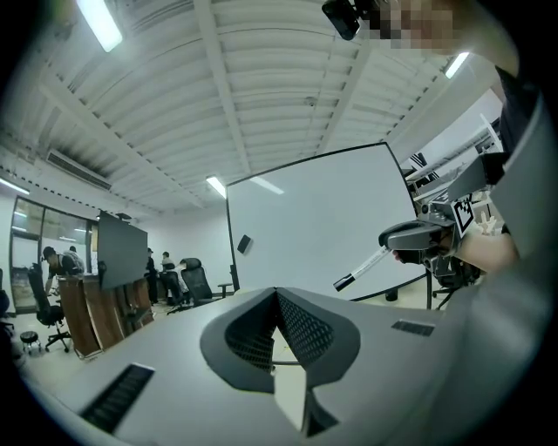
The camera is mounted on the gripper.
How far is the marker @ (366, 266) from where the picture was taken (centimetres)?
20.3

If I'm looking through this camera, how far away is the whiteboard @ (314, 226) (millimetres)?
740

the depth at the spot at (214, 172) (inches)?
103.6

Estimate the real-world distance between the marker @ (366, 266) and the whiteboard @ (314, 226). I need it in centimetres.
54.2

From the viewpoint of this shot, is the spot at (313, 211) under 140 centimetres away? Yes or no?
Yes

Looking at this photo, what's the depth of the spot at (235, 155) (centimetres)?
228.8

